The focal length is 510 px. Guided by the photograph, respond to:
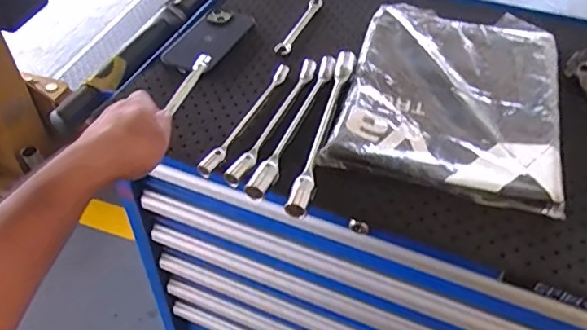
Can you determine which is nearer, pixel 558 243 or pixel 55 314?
pixel 558 243

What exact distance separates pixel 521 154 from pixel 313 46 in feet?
1.003

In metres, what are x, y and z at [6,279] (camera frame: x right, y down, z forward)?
(-0.207, 0.083, 0.360)

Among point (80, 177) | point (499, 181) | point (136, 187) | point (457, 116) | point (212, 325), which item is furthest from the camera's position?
point (212, 325)

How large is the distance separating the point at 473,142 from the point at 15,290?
0.478 m

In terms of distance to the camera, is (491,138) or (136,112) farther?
(491,138)

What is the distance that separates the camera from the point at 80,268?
4.851ft

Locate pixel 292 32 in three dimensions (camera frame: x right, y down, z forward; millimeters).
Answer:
(-2, -192, 742)

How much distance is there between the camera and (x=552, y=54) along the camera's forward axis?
67.9 centimetres

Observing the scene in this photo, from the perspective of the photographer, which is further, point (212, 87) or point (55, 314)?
point (55, 314)

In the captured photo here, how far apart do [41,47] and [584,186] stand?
8.209 ft

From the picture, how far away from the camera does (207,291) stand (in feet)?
2.792

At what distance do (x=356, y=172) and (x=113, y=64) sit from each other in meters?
0.390

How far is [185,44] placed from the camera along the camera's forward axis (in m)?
0.700

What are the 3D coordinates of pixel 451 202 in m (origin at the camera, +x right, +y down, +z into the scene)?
(0.160, 0.038, 0.536)

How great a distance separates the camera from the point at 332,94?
24.88 inches

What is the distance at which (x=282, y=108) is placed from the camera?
614mm

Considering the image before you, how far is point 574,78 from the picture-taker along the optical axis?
666 mm

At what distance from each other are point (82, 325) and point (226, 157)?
113.6cm

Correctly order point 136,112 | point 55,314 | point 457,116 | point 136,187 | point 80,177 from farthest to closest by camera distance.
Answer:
point 55,314 > point 136,187 > point 457,116 > point 136,112 > point 80,177

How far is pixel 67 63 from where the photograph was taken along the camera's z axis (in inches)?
97.87

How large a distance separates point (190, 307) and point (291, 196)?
1.607ft

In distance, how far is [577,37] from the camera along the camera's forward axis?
732 mm
